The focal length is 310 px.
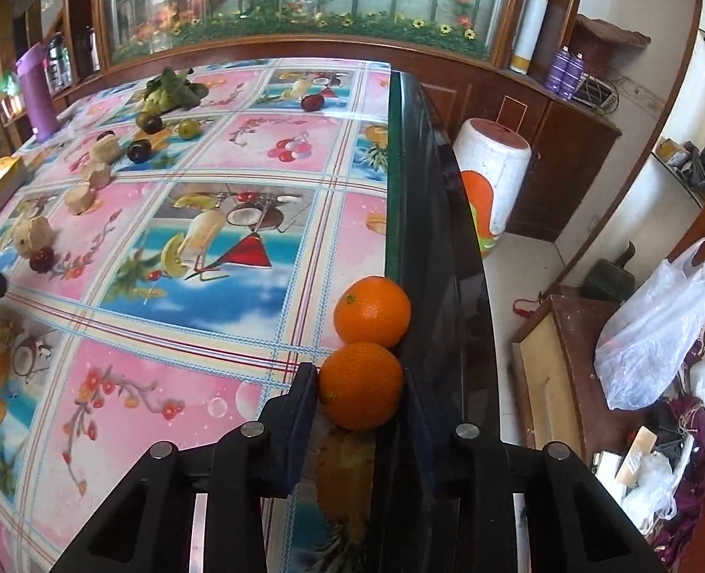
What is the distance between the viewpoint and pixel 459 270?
18.5cm

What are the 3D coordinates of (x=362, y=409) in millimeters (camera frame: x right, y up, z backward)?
(3, -43, -102)

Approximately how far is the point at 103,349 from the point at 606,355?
85.3 cm

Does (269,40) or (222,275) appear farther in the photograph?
(269,40)

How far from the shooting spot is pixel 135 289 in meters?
0.156

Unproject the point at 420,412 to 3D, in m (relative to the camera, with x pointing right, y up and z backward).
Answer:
(0.020, -0.036, -0.083)

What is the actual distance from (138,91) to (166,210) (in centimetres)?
43.6

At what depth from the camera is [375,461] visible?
11.5 centimetres

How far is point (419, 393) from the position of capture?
92mm

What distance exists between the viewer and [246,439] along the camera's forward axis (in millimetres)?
69

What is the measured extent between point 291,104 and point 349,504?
400 millimetres

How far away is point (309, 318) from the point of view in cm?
15.6

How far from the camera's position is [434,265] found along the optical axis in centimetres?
18.5

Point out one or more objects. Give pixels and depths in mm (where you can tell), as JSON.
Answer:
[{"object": "white drum", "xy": [494, 177], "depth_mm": 939}, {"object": "plastic bag", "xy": [658, 323]}]

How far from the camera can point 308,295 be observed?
165 mm

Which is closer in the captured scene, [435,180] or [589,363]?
[435,180]

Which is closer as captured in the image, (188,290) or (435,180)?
(188,290)

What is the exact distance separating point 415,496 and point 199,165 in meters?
0.288
